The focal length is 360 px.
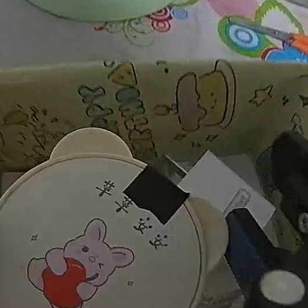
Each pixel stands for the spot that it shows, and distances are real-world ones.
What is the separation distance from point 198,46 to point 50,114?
17.9 cm

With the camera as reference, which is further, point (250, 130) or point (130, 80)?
point (250, 130)

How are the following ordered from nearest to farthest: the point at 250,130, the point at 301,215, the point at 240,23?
the point at 301,215 → the point at 250,130 → the point at 240,23

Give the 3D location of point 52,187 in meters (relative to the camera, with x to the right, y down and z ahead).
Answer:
(-0.033, 0.011, 0.115)

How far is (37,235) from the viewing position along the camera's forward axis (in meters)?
0.108

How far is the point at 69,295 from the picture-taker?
0.103 metres

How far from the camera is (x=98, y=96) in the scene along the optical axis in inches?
6.03

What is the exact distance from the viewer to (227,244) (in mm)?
117

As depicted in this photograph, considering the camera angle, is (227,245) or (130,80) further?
(130,80)

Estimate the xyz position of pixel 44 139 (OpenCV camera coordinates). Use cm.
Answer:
(-5.5, -0.7, 17.4)

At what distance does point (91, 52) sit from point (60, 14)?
0.054 m

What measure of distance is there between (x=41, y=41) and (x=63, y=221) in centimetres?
21.0

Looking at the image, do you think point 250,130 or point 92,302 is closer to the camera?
point 92,302

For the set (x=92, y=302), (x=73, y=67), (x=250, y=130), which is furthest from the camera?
(x=250, y=130)

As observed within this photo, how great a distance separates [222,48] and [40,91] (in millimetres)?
201

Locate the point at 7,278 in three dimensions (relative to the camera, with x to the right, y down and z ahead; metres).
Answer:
(-0.045, 0.041, 0.102)

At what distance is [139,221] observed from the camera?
0.376 feet

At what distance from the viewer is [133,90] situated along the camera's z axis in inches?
6.12

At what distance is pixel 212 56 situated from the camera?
0.960ft

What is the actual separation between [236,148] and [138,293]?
0.408ft

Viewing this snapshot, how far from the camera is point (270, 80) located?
0.167 m

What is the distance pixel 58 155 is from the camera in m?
0.122

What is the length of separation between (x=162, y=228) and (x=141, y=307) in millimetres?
27
